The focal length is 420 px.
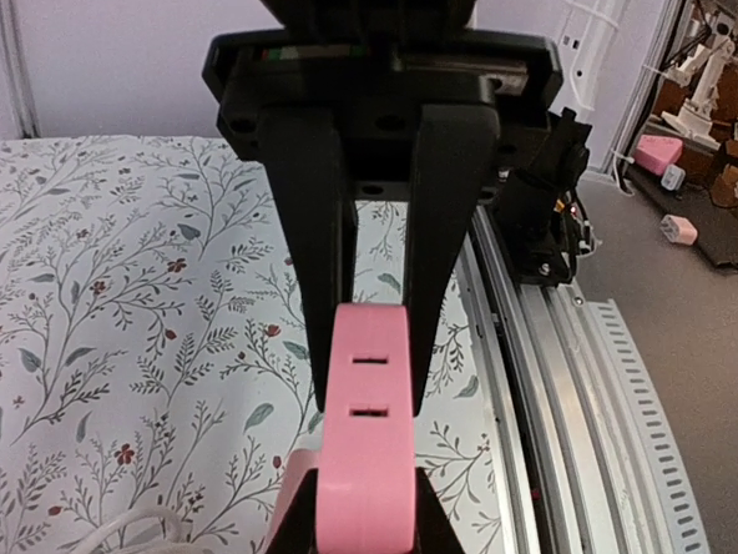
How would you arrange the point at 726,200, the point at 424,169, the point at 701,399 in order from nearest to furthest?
1. the point at 424,169
2. the point at 701,399
3. the point at 726,200

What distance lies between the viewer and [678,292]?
423 mm

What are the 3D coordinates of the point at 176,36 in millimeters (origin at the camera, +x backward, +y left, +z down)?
(-503, 277, -345)

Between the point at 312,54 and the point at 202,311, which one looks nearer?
the point at 312,54

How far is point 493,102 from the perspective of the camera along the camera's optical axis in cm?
9.8

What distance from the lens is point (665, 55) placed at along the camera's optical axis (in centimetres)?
48.1

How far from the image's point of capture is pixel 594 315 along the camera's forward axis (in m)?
0.374

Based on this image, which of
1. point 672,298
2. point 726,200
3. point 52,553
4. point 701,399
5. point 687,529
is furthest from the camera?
point 726,200

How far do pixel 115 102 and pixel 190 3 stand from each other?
21.0 centimetres

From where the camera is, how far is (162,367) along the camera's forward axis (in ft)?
0.912

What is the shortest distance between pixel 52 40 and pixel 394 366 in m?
0.754

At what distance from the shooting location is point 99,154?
1.602 ft

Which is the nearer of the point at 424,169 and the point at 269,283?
the point at 424,169

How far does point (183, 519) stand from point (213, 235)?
0.264 meters

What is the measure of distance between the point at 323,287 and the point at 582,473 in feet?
0.855

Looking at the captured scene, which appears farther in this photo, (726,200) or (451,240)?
(726,200)

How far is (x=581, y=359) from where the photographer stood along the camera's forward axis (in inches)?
13.09

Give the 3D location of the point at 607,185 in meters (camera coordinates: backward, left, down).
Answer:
(-0.605, -0.387, -0.147)

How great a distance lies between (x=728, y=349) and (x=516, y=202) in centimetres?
30.8

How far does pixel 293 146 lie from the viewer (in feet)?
0.322

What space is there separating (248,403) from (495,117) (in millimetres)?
241

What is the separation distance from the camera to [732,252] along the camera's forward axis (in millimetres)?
499

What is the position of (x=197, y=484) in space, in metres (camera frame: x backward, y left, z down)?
(-0.222, 0.103, 0.126)
